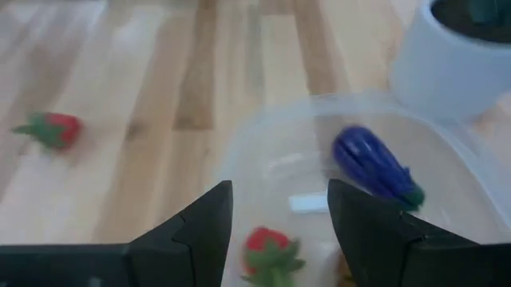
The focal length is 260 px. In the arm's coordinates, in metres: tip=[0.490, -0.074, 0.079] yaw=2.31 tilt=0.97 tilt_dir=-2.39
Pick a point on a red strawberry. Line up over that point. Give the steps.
Red strawberry: at (271, 251)
Going straight down, the gripper lands at: (275, 231)
Error right in the picture ≈ -0.003 m
Error up in the picture ≈ -0.012 m
Picture right, in the arm's axes = (cos(yaw), sin(yaw)) = (cos(2.31), sin(2.31)) = (-0.674, 0.739)
Picture up, in the arm's axes = (-sin(yaw), cos(yaw)) = (-0.739, -0.674)
Move = error right * picture right + error up * picture up = -0.003 * (-0.674, 0.739) + (-0.012) * (-0.739, -0.674) = (0.011, 0.006) m
Target = tip + move = (0.490, -0.074) + (0.011, 0.006) = (0.501, -0.068) m
Distance to move = sqrt(0.011^2 + 0.006^2) = 0.013 m
Lined up before the move (within 0.02 m)? 0.013 < 0.02, so yes
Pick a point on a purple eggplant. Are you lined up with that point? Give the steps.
Purple eggplant: at (375, 168)
Going straight down, the gripper lands at: (275, 231)
Error right in the picture ≈ 0.068 m
Error up in the picture ≈ 0.040 m
Picture right, in the arm's axes = (cos(yaw), sin(yaw)) = (cos(2.31), sin(2.31)) = (-0.674, 0.739)
Picture up, in the arm's axes = (-sin(yaw), cos(yaw)) = (-0.739, -0.674)
Move = error right * picture right + error up * picture up = 0.068 * (-0.674, 0.739) + 0.040 * (-0.739, -0.674) = (-0.075, 0.023) m
Target = tip + move = (0.490, -0.074) + (-0.075, 0.023) = (0.415, -0.051) m
Distance to move = sqrt((-0.075)^2 + 0.023^2) = 0.078 m
Lined up (within 0.02 m)? 0.078 >= 0.02, so no
